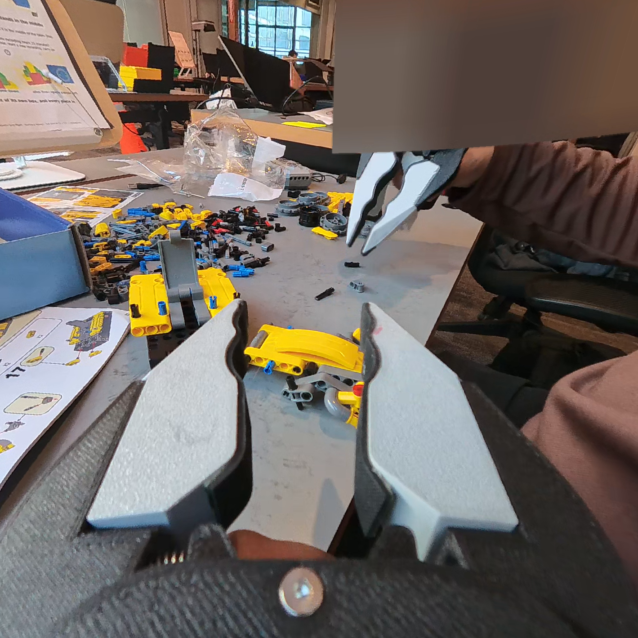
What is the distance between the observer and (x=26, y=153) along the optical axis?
1.574 feet

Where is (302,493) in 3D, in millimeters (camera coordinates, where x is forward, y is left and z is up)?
(170, 8, -85)

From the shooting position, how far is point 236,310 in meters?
0.122

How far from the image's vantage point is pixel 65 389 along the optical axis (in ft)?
0.663

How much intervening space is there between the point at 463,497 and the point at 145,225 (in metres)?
0.465

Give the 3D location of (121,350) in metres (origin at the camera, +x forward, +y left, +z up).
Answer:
(0.245, 0.137, -0.023)

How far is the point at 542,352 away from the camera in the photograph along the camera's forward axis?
0.780 m

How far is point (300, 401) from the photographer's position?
210mm

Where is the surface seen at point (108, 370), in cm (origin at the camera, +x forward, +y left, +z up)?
(22.8, 13.7, -3.4)

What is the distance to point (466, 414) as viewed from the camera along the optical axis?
3.27 inches

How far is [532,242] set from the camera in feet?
1.404

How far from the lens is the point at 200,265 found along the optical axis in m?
0.358

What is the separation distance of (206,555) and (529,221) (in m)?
0.451

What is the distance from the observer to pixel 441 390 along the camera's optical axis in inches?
3.55

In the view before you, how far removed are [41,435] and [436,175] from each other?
353 mm

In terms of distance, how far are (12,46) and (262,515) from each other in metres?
0.684

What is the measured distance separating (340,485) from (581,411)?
0.157 meters
